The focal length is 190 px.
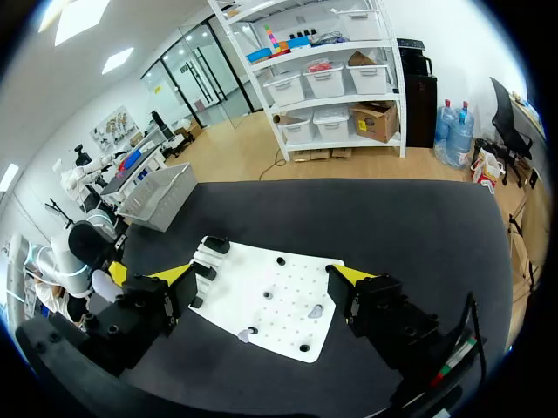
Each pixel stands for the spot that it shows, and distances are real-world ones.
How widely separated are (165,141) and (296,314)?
4.439 m

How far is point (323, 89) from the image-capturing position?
113.5 cm

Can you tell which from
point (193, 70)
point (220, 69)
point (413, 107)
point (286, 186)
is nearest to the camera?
point (286, 186)

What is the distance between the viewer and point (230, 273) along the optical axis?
309 millimetres

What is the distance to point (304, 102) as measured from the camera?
1285mm

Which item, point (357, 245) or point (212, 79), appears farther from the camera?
point (212, 79)

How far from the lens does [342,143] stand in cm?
146.5

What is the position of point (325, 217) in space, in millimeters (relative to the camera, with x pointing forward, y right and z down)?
(321, 103, 25)

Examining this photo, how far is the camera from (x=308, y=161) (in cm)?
172.6

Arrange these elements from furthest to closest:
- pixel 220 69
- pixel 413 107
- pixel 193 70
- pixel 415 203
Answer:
pixel 193 70 → pixel 220 69 → pixel 413 107 → pixel 415 203

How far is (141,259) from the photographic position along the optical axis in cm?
44.4

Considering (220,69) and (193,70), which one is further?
(193,70)

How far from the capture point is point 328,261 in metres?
0.259

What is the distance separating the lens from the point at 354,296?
71 millimetres

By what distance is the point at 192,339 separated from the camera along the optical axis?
0.241 m

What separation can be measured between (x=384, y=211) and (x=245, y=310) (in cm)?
28.5

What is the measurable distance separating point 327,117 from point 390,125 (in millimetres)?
546

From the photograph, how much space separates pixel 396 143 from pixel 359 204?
4.582ft

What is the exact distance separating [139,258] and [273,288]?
45.2cm

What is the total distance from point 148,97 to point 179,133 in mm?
1664

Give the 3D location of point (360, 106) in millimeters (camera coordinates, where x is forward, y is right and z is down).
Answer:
(1218, 750, -788)

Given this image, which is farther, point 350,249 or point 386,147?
point 386,147

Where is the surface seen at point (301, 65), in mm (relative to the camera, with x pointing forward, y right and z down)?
(1384, 314, -1315)
